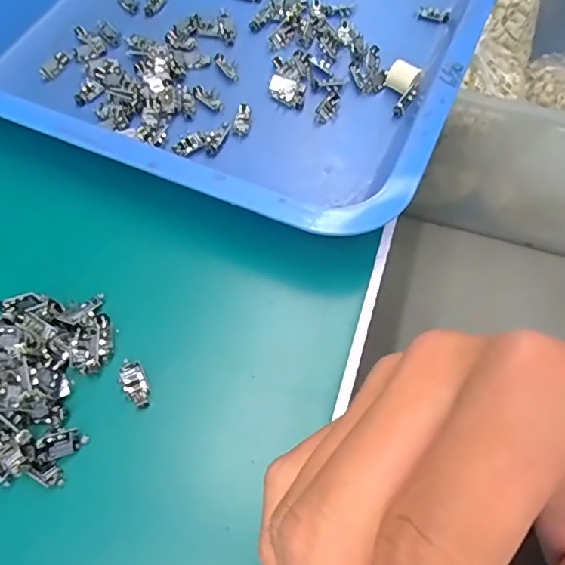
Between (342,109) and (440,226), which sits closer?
(342,109)

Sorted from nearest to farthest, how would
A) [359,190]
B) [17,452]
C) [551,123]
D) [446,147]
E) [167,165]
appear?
1. [17,452]
2. [167,165]
3. [359,190]
4. [551,123]
5. [446,147]

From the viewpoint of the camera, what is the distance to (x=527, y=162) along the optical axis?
100.6 centimetres

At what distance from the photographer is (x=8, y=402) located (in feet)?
0.838

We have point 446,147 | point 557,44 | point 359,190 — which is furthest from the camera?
point 557,44

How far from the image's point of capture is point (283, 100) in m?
0.360

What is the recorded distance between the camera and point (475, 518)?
91mm

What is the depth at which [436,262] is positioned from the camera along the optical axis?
1157 millimetres

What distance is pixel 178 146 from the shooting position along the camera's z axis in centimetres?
34.2

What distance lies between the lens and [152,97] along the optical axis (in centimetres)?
35.7

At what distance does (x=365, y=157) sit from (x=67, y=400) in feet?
0.756

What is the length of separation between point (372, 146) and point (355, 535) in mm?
288

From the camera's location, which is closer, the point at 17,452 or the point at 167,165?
the point at 17,452

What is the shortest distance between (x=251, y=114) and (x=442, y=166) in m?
0.792

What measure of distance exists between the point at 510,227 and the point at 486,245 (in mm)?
63

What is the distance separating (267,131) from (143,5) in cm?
16.0

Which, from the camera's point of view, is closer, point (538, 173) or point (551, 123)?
point (551, 123)

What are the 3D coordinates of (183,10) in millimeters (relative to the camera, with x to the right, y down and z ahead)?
(-76, -209, 404)

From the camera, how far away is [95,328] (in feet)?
0.926

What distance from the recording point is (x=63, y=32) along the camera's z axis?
1.307 ft

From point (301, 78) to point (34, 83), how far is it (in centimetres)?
18.9

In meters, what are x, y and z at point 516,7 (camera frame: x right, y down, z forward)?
(0.453, -0.534, 1.021)

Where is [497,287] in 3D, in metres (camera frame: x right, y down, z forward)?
(0.467, 0.011, 1.144)
